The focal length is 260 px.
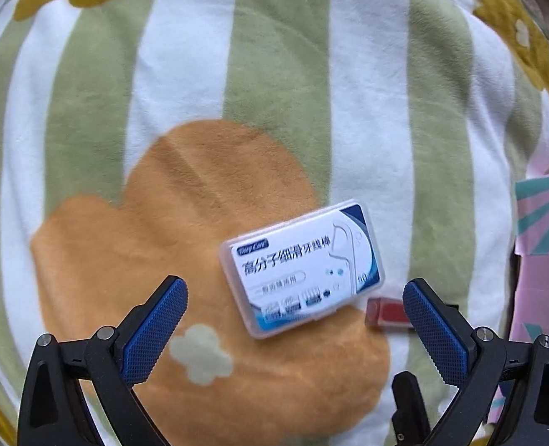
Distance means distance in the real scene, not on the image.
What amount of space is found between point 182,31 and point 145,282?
168mm

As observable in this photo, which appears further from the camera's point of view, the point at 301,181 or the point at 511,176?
the point at 511,176

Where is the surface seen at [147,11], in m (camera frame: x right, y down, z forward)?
(-0.098, -0.150, 0.122)

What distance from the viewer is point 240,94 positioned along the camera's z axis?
0.474ft

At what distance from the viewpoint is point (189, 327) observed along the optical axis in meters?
0.153

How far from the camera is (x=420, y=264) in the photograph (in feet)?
0.571

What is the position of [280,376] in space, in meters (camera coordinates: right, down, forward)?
(0.002, 0.110, 0.160)

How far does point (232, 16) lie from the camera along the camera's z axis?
13.4cm

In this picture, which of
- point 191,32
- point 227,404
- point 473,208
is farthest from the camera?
point 473,208

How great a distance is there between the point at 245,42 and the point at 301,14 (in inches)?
1.93

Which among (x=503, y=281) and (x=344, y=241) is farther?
(x=503, y=281)

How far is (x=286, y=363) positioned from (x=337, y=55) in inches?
8.65

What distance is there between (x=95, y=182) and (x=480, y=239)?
1.010ft

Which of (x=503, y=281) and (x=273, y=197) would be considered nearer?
(x=273, y=197)

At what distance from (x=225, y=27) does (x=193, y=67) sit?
0.038 meters

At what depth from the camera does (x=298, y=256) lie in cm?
13.2

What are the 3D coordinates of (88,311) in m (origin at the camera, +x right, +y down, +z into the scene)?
(-0.128, 0.062, 0.135)

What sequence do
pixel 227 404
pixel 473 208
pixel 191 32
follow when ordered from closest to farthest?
pixel 191 32, pixel 227 404, pixel 473 208

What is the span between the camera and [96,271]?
138 mm

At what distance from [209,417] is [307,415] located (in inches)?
2.93

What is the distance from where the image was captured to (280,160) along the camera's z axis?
153 mm

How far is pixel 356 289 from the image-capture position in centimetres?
13.9

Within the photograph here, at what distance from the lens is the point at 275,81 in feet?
0.482
